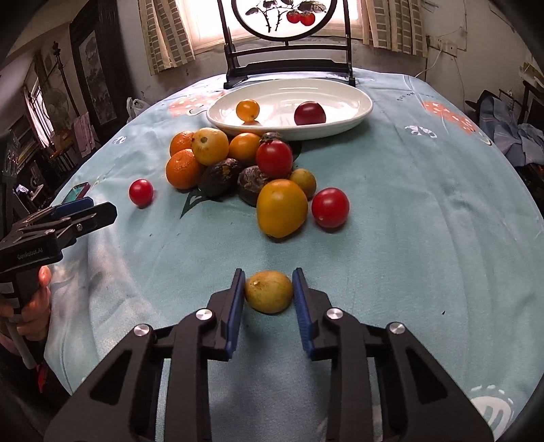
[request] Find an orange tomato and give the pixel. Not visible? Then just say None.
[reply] (x=248, y=109)
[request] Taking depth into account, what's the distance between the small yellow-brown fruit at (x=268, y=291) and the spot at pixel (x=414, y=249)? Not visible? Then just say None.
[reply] ~109 millimeters
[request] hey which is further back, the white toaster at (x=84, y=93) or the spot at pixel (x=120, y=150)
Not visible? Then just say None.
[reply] None
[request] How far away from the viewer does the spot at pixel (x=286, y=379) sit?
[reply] The depth is 86 millimeters.
